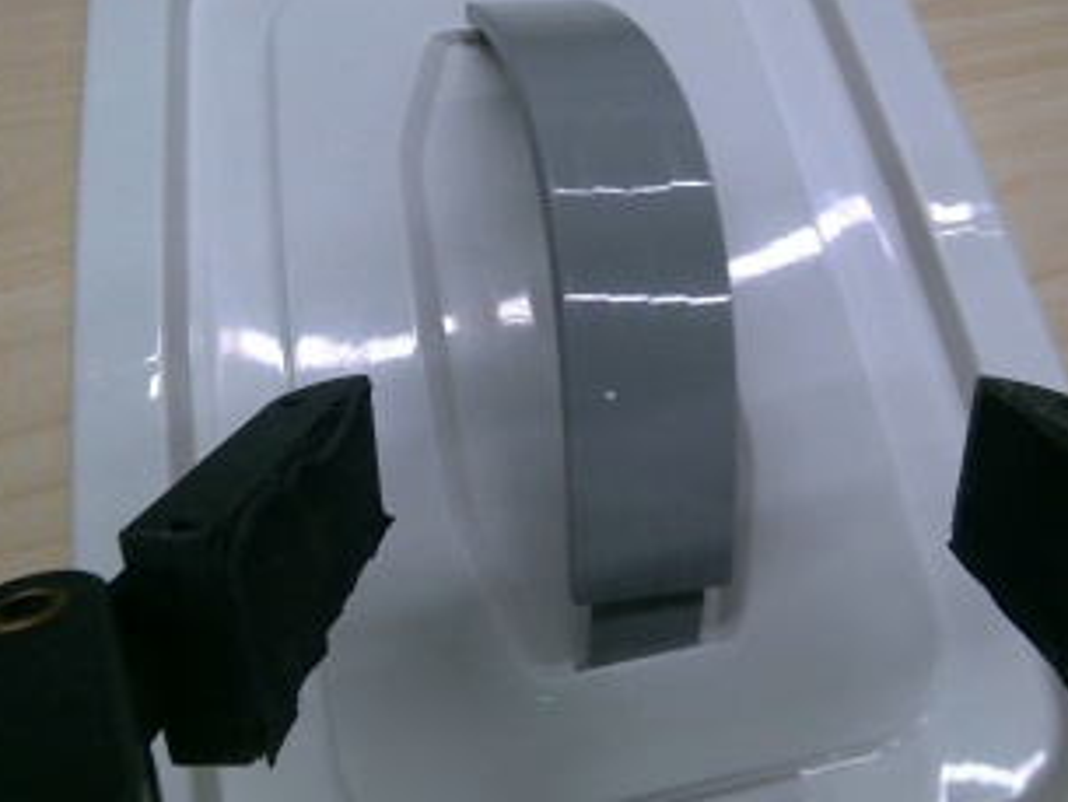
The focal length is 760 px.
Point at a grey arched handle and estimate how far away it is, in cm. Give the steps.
Position in the image: (639, 267)
Edge pixels: (556, 331), (725, 300)
Size in the image = sqrt((725 - 556)^2 + (331 - 300)^2) = 172 px
True size: about 2.3 cm
Distance from the camera = focal length * true size / size in the image = 760 * 2.3 / 172 = 10.2 cm
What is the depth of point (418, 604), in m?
0.131
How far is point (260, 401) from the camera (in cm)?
14.0
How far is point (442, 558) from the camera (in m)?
0.133
